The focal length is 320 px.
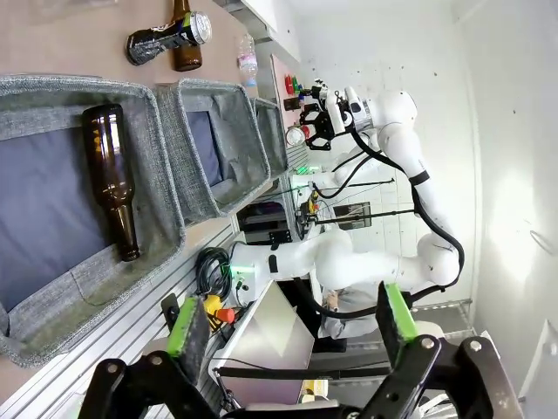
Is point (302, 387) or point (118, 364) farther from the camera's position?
point (302, 387)

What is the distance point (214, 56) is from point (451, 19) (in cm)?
312.1

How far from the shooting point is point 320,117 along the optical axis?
32.79 inches

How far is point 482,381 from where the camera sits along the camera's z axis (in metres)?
0.069

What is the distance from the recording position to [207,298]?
2.602 feet

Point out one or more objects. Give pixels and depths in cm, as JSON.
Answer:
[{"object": "black can", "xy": [170, 39], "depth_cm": 39.7}]

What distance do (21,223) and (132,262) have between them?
173mm

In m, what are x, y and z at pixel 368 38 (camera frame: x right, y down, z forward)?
(0.928, -1.834, 2.871)

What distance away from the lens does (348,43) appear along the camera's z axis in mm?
2949

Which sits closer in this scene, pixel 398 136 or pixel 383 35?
pixel 398 136

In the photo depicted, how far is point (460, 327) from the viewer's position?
3.462 meters

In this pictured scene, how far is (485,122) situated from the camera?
102.09 inches

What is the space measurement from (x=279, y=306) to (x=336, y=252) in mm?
445

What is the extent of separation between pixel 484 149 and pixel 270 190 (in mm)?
2331

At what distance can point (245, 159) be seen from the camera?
0.717 metres

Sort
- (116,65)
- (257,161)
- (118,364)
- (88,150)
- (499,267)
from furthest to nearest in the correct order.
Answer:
(499,267)
(257,161)
(116,65)
(88,150)
(118,364)

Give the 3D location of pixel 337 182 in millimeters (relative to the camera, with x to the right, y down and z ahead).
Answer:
(378, -203, 2022)

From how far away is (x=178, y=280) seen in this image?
29.15 inches
